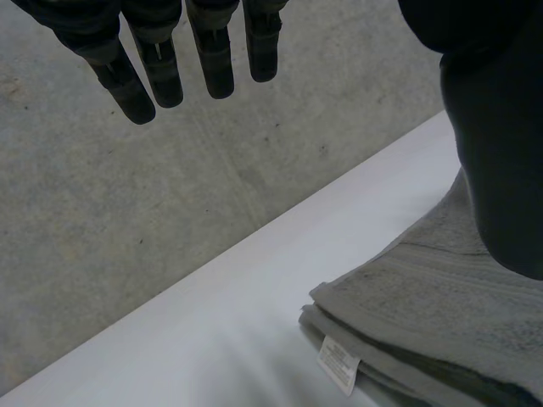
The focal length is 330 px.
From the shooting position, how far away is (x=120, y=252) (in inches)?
22.91

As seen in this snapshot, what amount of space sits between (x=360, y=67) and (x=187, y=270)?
1.945 ft

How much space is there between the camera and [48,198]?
53.6 cm

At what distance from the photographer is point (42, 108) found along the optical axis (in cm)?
52.8

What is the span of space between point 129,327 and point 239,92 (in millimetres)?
470

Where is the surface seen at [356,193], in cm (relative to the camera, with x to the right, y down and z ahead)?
(15.0, -2.2, 59.3)

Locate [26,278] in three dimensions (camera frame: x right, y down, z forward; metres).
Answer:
(-0.393, 0.116, 0.528)

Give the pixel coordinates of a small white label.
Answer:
(339,364)

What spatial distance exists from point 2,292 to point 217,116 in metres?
0.459

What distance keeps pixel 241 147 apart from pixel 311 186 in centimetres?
18.0

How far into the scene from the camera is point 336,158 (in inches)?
29.79

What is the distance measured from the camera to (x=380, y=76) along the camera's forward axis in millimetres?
797

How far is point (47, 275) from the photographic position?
21.22 inches

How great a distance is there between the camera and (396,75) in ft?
2.684

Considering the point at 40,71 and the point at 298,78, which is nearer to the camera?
the point at 40,71

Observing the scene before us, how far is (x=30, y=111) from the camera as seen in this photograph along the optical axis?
20.56 inches

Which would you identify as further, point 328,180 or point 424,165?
point 328,180

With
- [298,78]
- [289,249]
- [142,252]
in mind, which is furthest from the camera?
[298,78]
